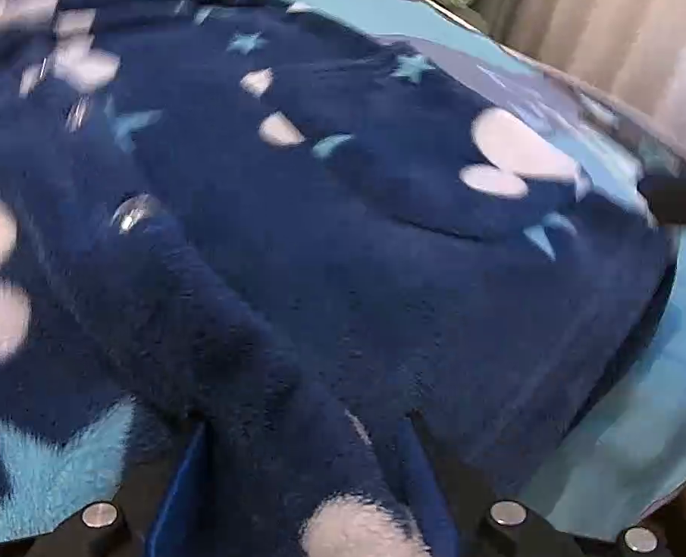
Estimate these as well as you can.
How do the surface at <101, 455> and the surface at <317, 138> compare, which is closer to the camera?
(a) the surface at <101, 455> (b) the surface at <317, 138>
(a) the surface at <101, 455>
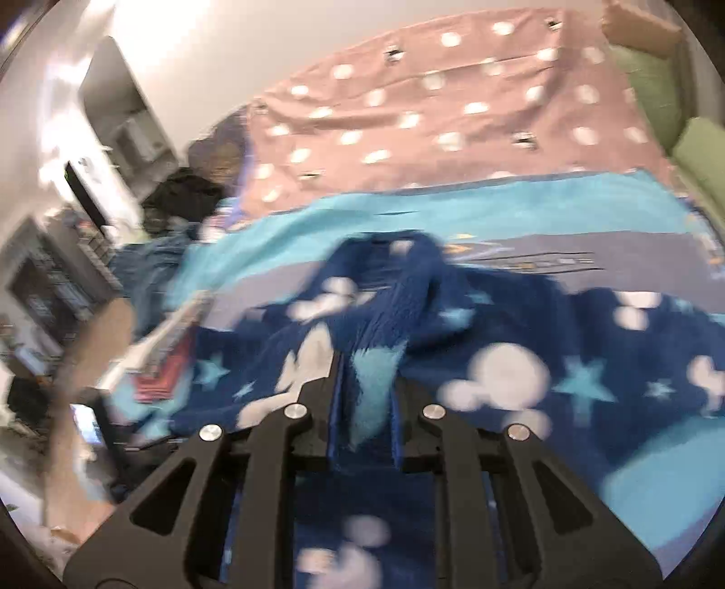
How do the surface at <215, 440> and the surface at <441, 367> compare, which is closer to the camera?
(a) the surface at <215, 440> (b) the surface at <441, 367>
(a) the surface at <215, 440>
